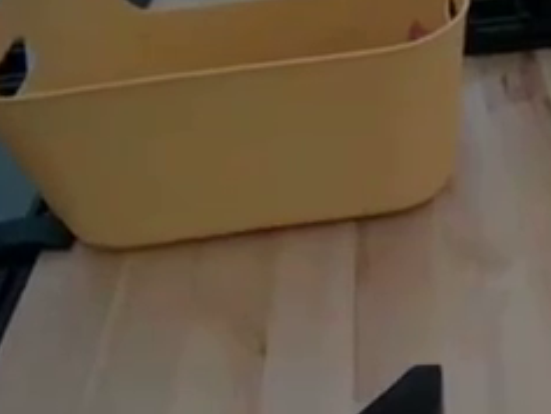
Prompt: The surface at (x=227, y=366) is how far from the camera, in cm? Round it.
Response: Its depth is about 40 cm.

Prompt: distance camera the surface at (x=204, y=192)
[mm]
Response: Maybe 444 mm.

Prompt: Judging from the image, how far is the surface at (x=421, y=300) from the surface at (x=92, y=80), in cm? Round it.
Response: My estimate is 29 cm.

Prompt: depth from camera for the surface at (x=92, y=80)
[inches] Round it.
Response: It's roughly 22 in from the lens.

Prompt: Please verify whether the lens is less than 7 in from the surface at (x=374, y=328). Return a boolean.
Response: False

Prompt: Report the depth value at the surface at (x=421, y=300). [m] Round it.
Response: 0.40 m.

